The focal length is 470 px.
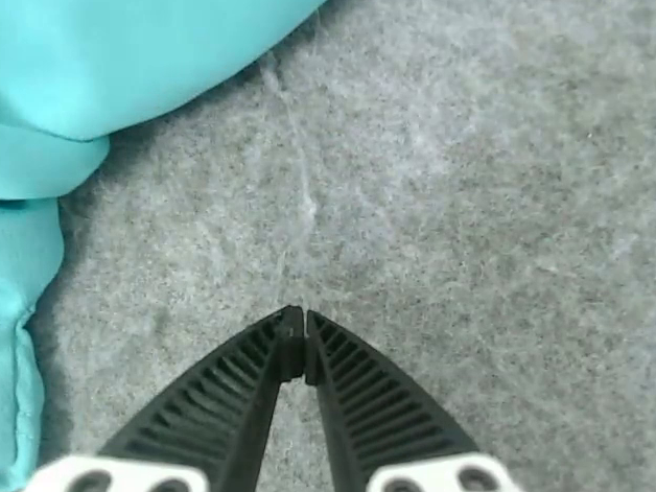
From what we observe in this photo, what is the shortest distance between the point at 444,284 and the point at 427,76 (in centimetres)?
6.3

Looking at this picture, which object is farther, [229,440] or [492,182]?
[492,182]

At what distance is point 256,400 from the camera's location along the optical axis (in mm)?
92

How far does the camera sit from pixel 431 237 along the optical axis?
139 mm

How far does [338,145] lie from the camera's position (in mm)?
143

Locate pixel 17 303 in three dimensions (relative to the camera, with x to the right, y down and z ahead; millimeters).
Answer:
(-85, 16, 130)

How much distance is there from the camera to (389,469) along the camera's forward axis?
72mm

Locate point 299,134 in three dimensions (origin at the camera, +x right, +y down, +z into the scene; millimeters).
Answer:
(-9, -34, 144)

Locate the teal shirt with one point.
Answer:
(119, 56)

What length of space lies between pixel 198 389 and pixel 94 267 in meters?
0.070

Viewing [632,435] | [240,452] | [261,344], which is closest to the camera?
[240,452]

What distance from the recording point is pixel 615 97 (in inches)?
5.51

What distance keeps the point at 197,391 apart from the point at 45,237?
0.250 ft

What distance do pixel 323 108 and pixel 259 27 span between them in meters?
0.028

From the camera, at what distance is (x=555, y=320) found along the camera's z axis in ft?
0.441

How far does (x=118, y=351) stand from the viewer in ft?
0.460

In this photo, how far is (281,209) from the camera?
0.465 ft

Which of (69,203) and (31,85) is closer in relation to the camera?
(31,85)
